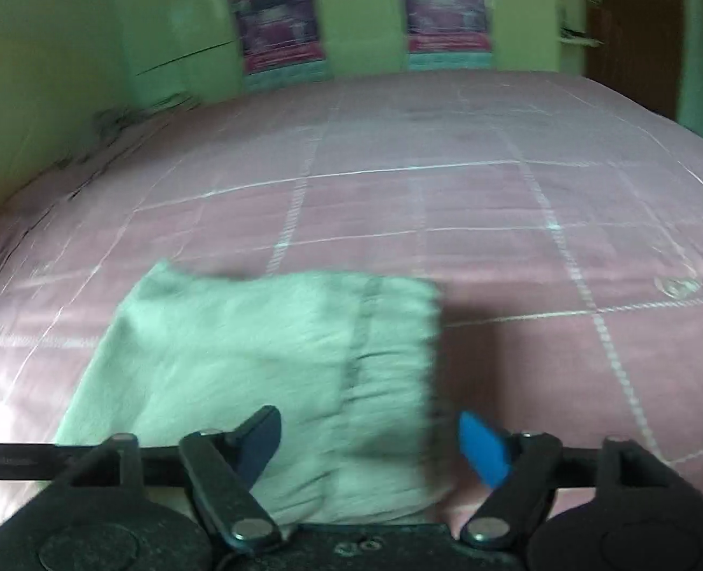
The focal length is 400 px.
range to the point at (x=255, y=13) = 1.518 m
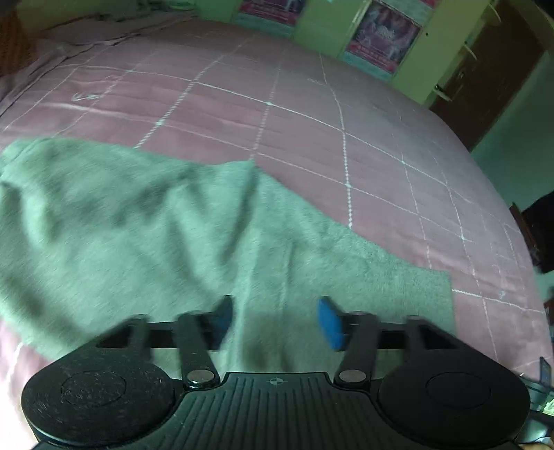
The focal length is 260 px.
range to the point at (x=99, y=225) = 0.197 m
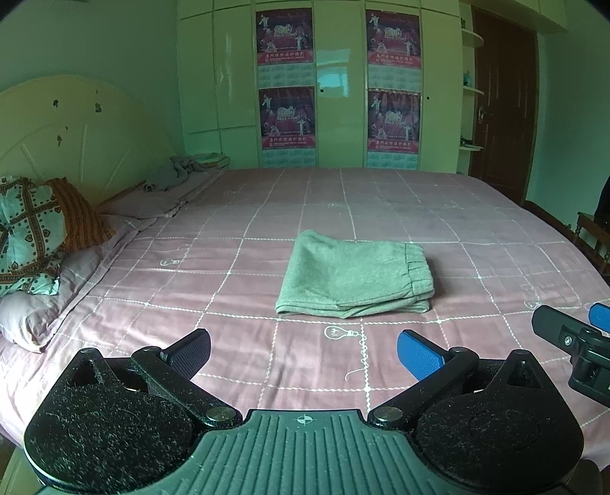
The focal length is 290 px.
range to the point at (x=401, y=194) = 1.106 m
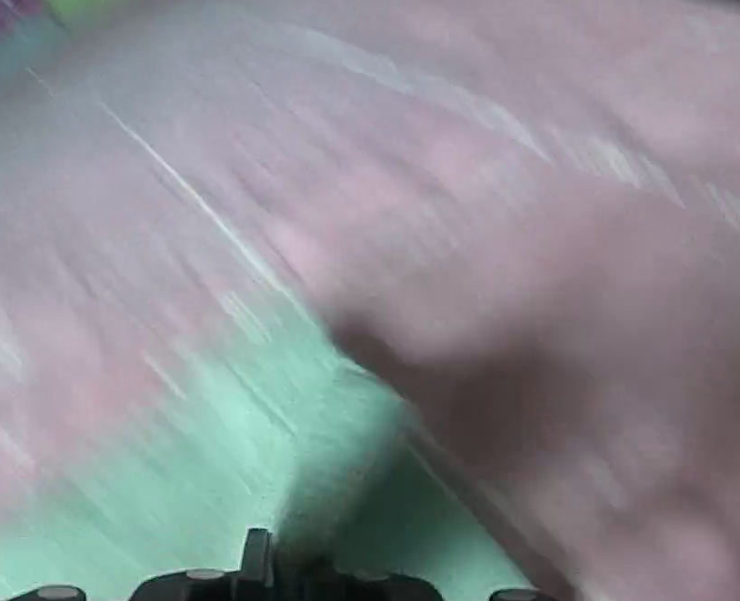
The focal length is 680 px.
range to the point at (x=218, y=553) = 0.209 m
